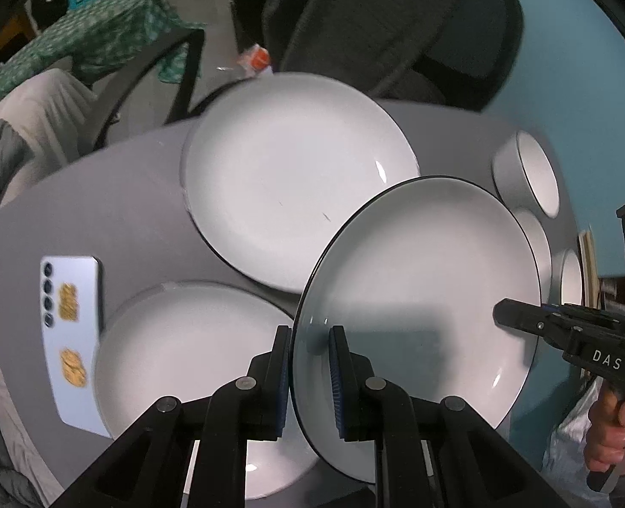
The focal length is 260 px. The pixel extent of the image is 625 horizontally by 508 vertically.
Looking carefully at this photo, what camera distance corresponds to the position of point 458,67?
333 mm

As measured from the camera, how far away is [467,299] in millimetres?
147

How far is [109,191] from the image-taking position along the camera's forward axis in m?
0.17

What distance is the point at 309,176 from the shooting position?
0.22 meters

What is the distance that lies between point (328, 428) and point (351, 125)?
23.3 centimetres

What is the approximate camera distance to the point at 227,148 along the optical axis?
0.21 m

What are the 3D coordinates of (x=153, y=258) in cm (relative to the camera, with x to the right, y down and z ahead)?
(-12.6, 0.3, 18.1)

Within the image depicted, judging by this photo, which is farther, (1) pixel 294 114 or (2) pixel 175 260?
(1) pixel 294 114

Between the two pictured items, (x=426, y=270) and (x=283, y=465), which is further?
(x=283, y=465)

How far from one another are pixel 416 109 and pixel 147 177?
300 mm

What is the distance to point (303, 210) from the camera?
21.6cm

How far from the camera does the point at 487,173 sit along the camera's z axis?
11.37 inches

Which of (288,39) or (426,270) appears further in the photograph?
(288,39)

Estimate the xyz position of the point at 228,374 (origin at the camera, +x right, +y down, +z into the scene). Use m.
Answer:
(-0.065, 0.092, 0.181)

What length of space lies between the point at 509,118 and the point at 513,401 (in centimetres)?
65.9

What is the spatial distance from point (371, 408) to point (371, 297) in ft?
0.24

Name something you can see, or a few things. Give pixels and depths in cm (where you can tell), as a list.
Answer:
- dark office chair (378, 33)
- grey table (109, 217): 17.3 cm
- phone (72, 335)
- green patterned cloth (92, 33)

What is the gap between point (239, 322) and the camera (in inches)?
7.40
